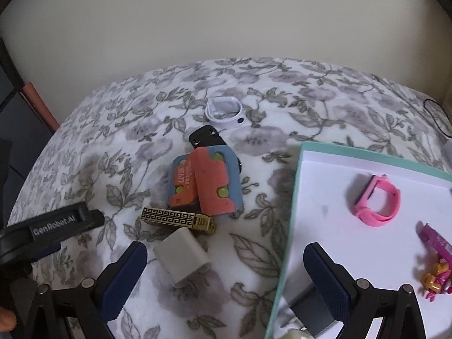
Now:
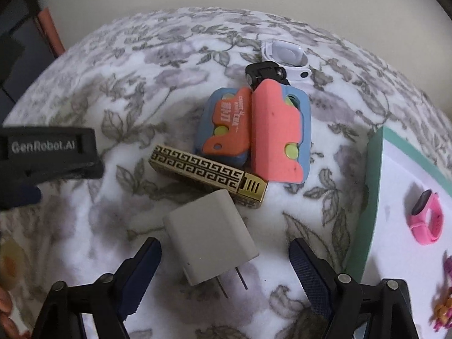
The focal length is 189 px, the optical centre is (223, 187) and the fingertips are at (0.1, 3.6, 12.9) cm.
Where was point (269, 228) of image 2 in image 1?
[222, 246]
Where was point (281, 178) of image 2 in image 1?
[218, 212]
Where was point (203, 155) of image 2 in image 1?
[170, 208]
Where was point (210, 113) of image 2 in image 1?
[172, 179]
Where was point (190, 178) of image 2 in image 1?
[166, 224]
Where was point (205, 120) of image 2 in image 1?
[170, 184]
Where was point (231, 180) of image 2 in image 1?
[188, 220]
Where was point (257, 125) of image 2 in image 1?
[197, 181]
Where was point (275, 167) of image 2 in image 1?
[212, 205]
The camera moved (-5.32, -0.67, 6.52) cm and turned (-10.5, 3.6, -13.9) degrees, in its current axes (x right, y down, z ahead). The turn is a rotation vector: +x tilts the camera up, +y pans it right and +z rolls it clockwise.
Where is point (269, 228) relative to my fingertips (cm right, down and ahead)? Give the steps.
In image 1: (222, 246)
Lens distortion: small
With the camera's turn undone = (222, 246) rotated by (10.5, -3.6, 13.9) degrees = (201, 207)
Shift in x = 201 − 269 = -68 px
Pixels from centre = 201 − 223 = -22 px
Depth = (focal length × move right − pixels from centre × move ahead) ÷ shift = (189 × (-5.32) − (-22) × 6.52) ÷ (-68) = (-1005.48 − (-143.44)) ÷ (-68) = -862.04 ÷ (-68) = 12.7 cm
Right of the camera = (x − centre x) × depth ÷ focal length = (269 − 223) × 12.7 ÷ 189 = 3.1 cm
Down from the camera = (y − centre y) × depth ÷ focal length = (228 − 187) × 12.7 ÷ 189 = 2.8 cm
Offset = (right, down, depth) − fingertips = (3.1, 2.8, 12.7) − (0.1, 3.6, 12.9) = (3.0, -0.8, -0.2) cm
Is that point where the fingertips would close? maybe
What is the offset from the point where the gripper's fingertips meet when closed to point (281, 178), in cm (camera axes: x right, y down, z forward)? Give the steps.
In image 1: (218, 212)
Lens distortion: small
With the camera's turn undone = (218, 212) rotated by (10.5, -3.6, 13.9) degrees = (205, 174)
Shift in x = 205 − 281 = -76 px
Pixels from centre = 205 − 223 = -18 px
Depth = (focal length × move right − pixels from centre × move ahead) ÷ shift = (189 × (-5.32) − (-18) × 6.52) ÷ (-76) = (-1005.48 − (-117.36)) ÷ (-76) = -888.12 ÷ (-76) = 11.7 cm
Right of the camera = (x − centre x) × depth ÷ focal length = (281 − 223) × 11.7 ÷ 189 = 3.6 cm
Down from the camera = (y − centre y) × depth ÷ focal length = (178 − 187) × 11.7 ÷ 189 = -0.6 cm
Offset = (right, down, depth) − fingertips = (3.6, -0.6, 11.7) − (0.1, 3.6, 12.9) = (3.5, -4.2, -1.2) cm
Is that point where the fingertips would close? no
